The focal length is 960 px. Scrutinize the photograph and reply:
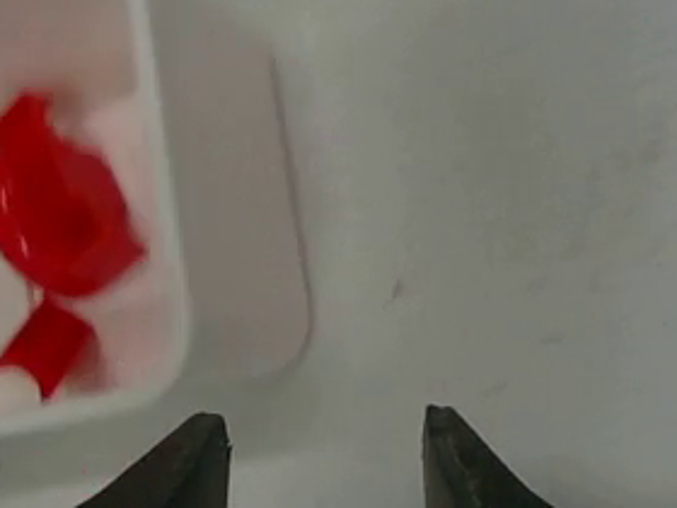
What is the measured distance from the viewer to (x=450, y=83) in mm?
212

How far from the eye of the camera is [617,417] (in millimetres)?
188

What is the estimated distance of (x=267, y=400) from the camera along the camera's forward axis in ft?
0.752

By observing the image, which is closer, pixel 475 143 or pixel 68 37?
pixel 475 143

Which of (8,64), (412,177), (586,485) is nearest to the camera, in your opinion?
(586,485)

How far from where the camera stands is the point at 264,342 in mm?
200

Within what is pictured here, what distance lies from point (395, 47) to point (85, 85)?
8.5 centimetres

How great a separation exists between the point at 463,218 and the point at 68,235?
0.326 feet

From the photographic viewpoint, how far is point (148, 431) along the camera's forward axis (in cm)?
24.7

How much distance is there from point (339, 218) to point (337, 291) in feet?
0.055

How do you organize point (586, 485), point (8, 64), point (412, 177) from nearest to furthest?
point (586, 485) < point (412, 177) < point (8, 64)

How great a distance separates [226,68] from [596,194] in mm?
82

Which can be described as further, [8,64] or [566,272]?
[8,64]

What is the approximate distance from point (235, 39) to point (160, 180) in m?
0.057

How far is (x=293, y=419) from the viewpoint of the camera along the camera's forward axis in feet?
0.738

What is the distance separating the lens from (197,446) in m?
0.124

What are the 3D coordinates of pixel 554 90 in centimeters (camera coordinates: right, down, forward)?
(4.5, -3.4, 20.0)

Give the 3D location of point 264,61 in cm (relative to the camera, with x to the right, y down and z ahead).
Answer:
(-1.7, -4.5, 23.1)

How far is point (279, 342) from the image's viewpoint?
0.683 ft

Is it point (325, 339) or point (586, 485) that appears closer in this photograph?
point (586, 485)

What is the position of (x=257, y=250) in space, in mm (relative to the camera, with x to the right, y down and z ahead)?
(-17, -1, 202)

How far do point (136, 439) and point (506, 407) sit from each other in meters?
0.102

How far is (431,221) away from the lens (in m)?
0.211
